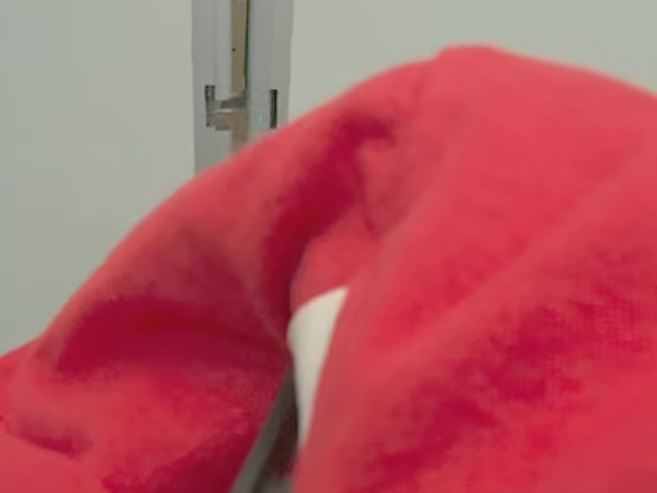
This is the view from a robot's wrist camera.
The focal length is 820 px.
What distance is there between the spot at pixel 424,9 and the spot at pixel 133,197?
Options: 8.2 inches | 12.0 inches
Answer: 12.0 inches
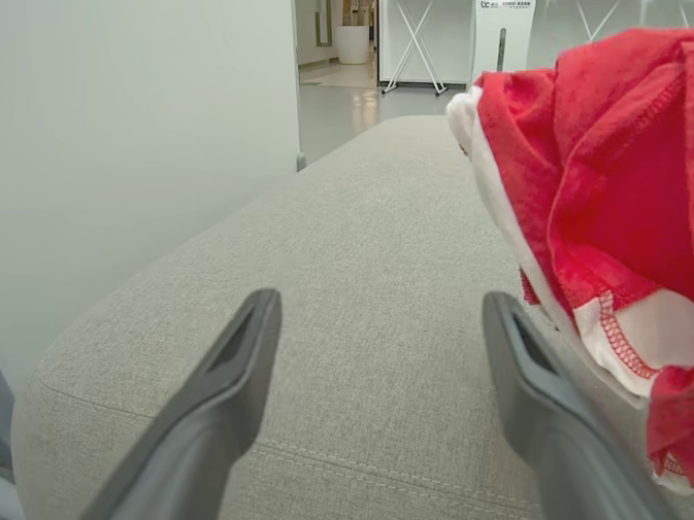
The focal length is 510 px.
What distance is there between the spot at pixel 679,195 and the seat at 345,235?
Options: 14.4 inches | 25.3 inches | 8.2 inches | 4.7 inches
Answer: 14.4 inches
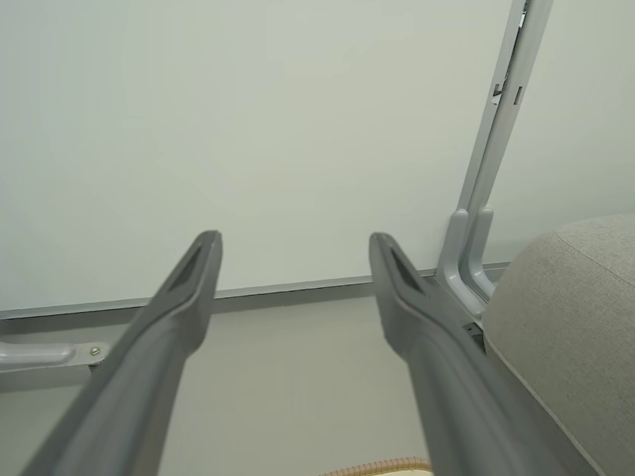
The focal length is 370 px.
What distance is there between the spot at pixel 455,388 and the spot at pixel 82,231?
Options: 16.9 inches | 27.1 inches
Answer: 27.1 inches
